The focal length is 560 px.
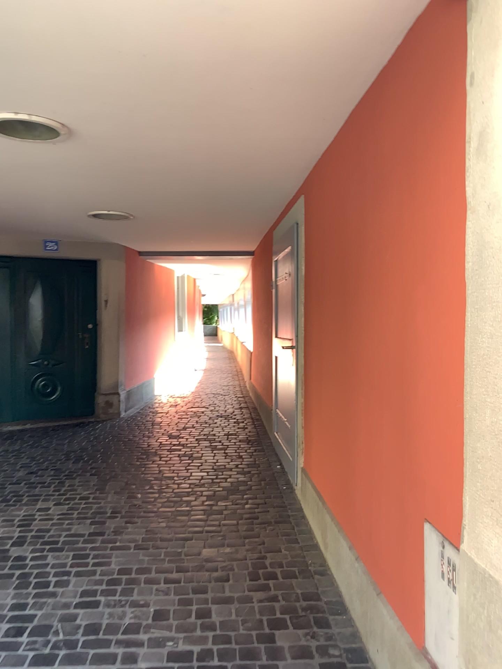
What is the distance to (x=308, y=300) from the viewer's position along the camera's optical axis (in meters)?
3.38

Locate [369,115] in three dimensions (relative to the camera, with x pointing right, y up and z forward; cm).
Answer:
(46, 85, 218)

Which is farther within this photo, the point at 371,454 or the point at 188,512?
the point at 188,512

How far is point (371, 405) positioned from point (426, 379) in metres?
0.59

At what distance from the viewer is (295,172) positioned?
134 inches

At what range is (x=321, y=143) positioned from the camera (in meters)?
2.83

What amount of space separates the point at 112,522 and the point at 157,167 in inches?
84.1

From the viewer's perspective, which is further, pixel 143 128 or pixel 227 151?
pixel 227 151

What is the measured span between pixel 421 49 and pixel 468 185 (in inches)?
24.1

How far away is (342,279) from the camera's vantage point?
2.64m

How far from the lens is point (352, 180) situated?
2.43 m

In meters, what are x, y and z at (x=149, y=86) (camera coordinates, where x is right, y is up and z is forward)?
(-0.39, 0.94, 2.13)

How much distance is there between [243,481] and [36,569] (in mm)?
1704

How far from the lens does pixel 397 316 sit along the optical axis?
6.23ft

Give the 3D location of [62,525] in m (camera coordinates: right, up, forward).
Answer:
(-1.13, -1.15, 3.32)

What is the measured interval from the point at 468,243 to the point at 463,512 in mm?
632

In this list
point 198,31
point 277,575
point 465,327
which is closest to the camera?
point 465,327

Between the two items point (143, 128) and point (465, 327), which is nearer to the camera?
point (465, 327)

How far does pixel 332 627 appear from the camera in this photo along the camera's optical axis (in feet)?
7.53

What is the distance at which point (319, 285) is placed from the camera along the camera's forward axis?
316cm

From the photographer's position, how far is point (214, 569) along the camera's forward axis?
109 inches

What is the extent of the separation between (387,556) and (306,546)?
1.16 meters

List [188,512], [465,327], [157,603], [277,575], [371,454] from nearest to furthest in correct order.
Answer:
[465,327]
[371,454]
[157,603]
[277,575]
[188,512]
